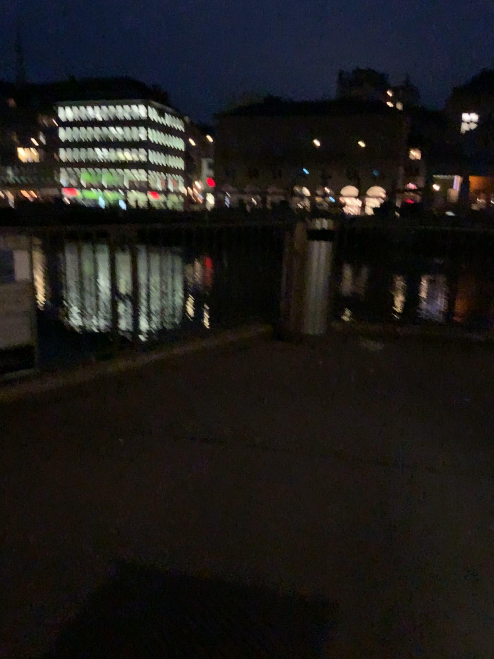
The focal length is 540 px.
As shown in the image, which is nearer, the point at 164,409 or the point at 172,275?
the point at 164,409

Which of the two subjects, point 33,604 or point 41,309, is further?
point 41,309

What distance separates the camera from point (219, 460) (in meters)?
2.83

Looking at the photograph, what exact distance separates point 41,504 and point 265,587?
1.10 m

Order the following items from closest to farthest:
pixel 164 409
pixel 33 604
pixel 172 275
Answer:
pixel 33 604, pixel 164 409, pixel 172 275

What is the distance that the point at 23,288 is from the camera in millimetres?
3631

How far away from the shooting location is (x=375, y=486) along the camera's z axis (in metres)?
2.61

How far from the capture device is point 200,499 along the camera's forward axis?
8.14ft

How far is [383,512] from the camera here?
2.39m

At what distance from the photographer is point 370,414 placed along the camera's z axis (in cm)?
354

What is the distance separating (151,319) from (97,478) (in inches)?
74.2

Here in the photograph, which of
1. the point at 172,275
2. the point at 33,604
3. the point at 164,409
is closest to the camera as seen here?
the point at 33,604

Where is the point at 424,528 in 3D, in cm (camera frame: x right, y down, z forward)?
(74, 85, 227)

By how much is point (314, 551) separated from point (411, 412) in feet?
5.63

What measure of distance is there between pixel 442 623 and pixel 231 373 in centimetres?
270

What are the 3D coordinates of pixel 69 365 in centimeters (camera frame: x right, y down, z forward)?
(-128, 31, 394)

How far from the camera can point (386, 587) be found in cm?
193

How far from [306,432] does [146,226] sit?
2006 millimetres

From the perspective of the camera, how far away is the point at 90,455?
2.88 metres

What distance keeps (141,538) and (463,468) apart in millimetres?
1645

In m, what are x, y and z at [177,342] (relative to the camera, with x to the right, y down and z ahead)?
(-0.59, 0.17, 4.69)

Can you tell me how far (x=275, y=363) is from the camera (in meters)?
4.56
